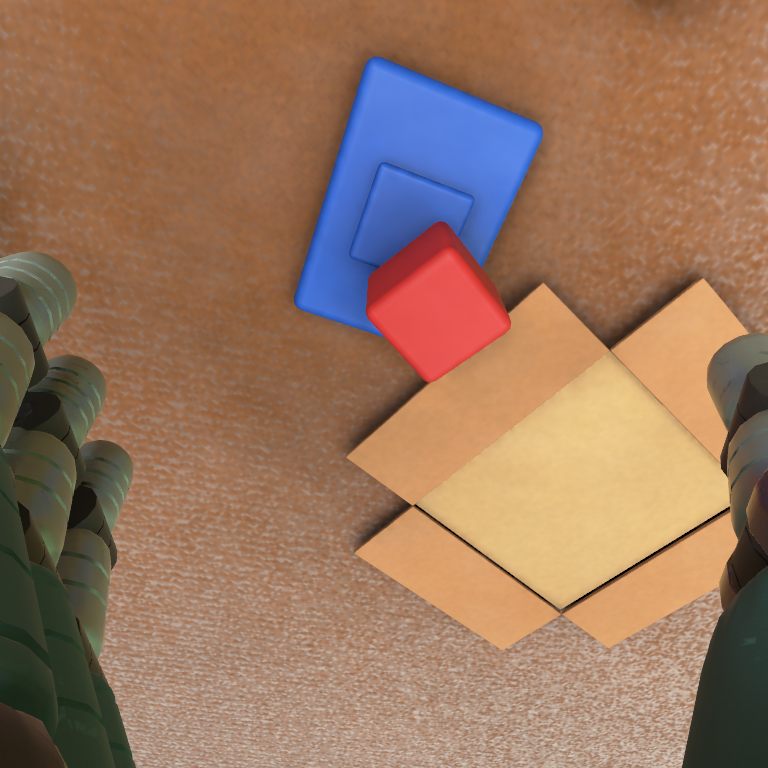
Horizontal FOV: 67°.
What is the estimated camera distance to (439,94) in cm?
26.4

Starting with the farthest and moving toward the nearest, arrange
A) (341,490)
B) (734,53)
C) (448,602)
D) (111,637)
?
1. (111,637)
2. (448,602)
3. (341,490)
4. (734,53)

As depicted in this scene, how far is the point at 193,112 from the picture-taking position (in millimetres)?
278

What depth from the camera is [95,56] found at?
26.6cm

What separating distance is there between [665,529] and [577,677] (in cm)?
18.3

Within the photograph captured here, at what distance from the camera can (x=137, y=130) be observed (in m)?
0.282

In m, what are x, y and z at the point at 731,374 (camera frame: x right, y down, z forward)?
(0.110, -0.003, 0.183)

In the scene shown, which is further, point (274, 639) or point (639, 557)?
point (274, 639)

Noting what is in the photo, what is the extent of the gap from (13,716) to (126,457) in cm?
17.6

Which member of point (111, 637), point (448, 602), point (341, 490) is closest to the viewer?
point (341, 490)

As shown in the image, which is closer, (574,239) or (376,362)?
(574,239)

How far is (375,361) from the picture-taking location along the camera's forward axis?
1.136 feet

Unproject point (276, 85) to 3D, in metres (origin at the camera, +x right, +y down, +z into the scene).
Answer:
(-0.050, -0.140, 0.272)

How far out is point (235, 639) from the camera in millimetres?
476

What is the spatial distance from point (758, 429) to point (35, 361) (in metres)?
0.193

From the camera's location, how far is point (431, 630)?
0.471 metres

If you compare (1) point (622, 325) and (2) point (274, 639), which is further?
(2) point (274, 639)

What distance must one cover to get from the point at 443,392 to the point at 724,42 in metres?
0.215

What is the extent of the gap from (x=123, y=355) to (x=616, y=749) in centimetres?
57.1

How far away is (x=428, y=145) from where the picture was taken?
0.274m

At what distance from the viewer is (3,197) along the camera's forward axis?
0.298 meters

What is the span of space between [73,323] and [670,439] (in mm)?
367

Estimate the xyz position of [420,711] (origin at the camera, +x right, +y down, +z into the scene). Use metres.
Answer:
(0.033, 0.297, 0.528)
